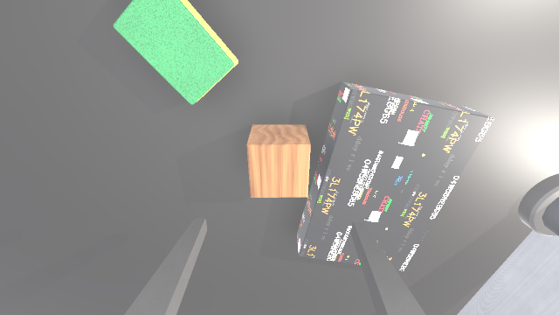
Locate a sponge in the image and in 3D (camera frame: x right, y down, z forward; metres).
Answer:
(176, 45), at (-0.090, -0.099, 0.221)

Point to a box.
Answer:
(385, 171)

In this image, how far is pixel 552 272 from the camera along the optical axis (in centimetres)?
43.0

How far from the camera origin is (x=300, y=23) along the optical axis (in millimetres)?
243

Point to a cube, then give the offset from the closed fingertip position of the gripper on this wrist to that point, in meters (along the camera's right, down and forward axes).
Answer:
[279,161], offset (0.000, -0.041, 0.077)

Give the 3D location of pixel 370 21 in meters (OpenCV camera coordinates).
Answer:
(0.088, -0.131, 0.243)

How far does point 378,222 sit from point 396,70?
0.566 feet

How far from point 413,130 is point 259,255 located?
0.27 metres

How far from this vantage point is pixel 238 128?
0.29 metres

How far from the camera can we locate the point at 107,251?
37.7 centimetres

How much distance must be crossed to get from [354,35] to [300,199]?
0.20m

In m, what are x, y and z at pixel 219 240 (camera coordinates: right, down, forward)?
(-0.087, 0.120, 0.367)

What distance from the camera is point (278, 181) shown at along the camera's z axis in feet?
0.83

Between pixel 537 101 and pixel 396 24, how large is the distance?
18.5 centimetres

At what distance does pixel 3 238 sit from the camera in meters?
0.37

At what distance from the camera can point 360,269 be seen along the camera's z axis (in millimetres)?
394

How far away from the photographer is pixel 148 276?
402mm

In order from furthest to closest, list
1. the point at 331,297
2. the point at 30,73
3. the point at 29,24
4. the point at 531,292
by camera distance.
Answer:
1. the point at 531,292
2. the point at 331,297
3. the point at 30,73
4. the point at 29,24

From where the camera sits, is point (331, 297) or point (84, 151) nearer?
point (84, 151)

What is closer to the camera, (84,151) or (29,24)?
(29,24)
